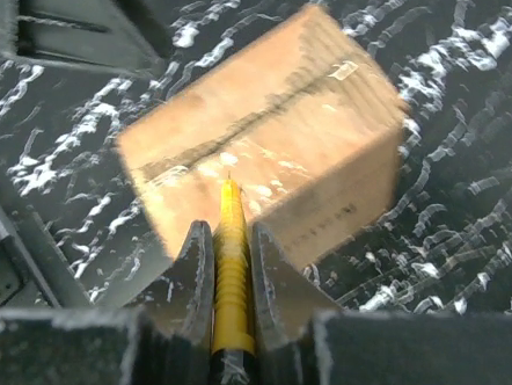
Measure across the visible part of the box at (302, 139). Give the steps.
True span ≈ 16.7 cm
Edges: (160, 237), (387, 81)
Span in pixels = sqrt((387 - 160)^2 + (237 - 81)^2) = 275 px
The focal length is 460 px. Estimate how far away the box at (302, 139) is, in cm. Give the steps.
Distance = focal length * true span / span in pixels = 460 * 16.7 / 275 = 27.9 cm
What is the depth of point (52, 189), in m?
0.567
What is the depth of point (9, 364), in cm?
3.2
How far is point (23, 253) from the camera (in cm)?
55.0
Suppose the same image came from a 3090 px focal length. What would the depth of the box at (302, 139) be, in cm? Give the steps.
Distance = focal length * true span / span in pixels = 3090 * 16.7 / 275 = 187.6 cm
